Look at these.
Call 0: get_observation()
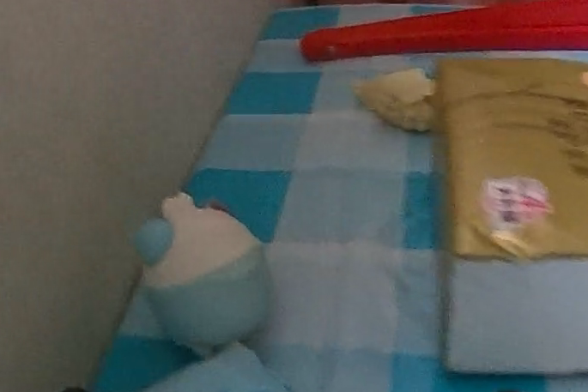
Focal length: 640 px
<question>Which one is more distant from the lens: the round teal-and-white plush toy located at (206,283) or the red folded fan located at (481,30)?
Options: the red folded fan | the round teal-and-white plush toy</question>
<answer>the red folded fan</answer>
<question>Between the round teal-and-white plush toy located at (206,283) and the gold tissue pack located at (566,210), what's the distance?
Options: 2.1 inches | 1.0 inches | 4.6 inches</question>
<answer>4.6 inches</answer>
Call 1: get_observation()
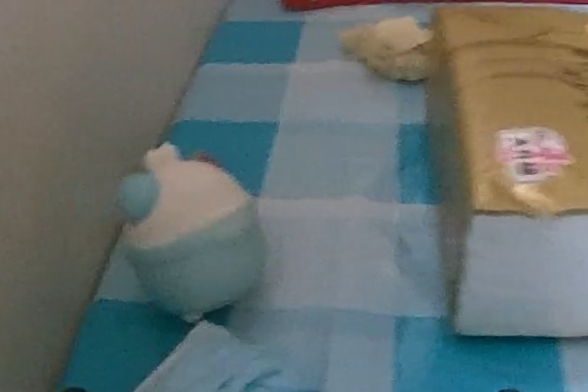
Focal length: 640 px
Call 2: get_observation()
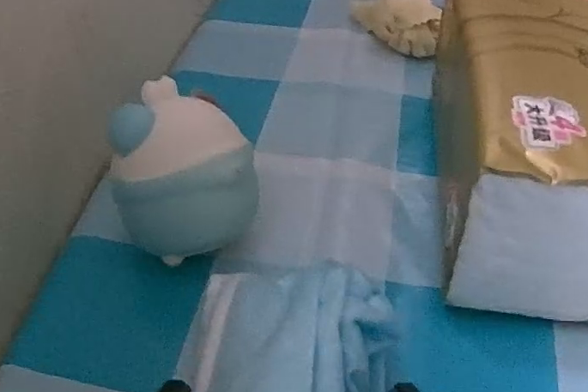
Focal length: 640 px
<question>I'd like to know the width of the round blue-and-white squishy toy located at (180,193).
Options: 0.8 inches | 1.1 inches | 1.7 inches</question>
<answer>1.7 inches</answer>
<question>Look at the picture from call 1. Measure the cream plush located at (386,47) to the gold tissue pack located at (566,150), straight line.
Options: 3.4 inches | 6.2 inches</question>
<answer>6.2 inches</answer>
